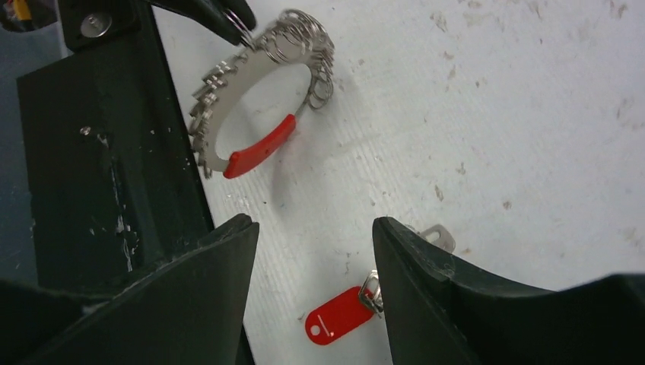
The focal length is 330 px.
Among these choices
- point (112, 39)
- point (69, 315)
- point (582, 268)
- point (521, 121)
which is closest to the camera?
point (69, 315)

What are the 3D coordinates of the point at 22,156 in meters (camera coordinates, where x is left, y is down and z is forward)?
(0.253, -0.022, 0.277)

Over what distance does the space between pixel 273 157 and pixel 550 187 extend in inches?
7.64

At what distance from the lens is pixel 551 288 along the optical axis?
0.202 meters

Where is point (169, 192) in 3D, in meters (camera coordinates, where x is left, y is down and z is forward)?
(0.115, 0.008, 0.252)

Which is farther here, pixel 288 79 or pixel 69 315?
pixel 288 79

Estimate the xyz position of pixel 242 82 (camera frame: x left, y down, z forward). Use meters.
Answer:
(0.037, -0.047, 0.155)

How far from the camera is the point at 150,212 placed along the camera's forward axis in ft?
0.816

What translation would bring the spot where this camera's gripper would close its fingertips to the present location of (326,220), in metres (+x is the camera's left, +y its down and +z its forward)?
(-0.008, 0.009, 0.082)

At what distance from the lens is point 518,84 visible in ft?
0.805

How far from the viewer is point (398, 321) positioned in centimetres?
10.6

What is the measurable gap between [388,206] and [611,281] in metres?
0.196

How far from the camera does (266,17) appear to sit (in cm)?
29.2

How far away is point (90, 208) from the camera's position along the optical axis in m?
0.254

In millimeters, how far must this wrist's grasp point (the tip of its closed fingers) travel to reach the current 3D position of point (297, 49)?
92

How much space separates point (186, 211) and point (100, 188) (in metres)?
0.076

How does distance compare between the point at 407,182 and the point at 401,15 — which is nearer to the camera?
the point at 407,182

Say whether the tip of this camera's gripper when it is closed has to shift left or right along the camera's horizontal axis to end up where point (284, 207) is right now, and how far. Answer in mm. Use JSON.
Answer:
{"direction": "left", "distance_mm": 22}

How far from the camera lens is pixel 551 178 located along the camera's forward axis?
0.729 feet

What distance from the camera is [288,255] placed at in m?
0.227

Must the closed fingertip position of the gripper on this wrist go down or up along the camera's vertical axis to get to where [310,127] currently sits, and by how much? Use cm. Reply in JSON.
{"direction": "up", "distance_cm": 6.0}

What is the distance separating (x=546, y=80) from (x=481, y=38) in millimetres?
59

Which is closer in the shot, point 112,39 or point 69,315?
point 69,315

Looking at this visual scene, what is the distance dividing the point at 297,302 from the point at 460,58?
0.220m

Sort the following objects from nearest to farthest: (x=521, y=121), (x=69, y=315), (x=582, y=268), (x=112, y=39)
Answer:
(x=69, y=315)
(x=582, y=268)
(x=521, y=121)
(x=112, y=39)

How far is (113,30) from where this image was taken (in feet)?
0.986

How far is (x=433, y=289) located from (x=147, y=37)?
13.04 inches
